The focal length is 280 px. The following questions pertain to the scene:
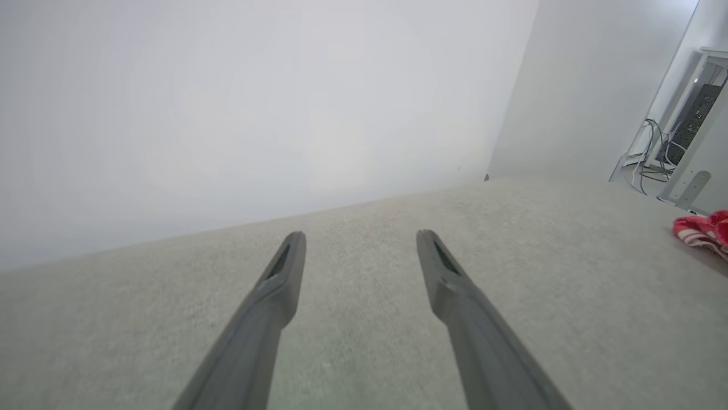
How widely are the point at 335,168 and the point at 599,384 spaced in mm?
434

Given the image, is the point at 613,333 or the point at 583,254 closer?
the point at 613,333

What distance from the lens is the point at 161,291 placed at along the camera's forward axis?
21.3 centimetres

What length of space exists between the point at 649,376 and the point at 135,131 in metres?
0.544

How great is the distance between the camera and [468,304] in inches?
2.74

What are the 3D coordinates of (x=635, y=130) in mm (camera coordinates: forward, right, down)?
(972, 993, -234)

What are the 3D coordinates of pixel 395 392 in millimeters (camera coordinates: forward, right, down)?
(151, 18, 109)

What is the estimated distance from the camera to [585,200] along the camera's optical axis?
0.372m

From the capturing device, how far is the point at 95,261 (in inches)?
9.69

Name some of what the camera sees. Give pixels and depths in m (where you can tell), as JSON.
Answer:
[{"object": "garment", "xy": [706, 230]}, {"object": "white wall", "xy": [255, 114], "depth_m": 0.410}]

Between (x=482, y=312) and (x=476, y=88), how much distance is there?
0.612m

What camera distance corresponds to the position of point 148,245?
26.9cm

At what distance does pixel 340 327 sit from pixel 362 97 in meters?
0.385

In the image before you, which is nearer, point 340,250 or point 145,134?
point 340,250

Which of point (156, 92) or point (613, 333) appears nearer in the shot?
point (613, 333)

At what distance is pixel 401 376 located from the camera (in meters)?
0.159

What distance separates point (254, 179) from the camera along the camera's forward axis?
1.478 feet

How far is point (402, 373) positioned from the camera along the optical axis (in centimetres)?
16.1
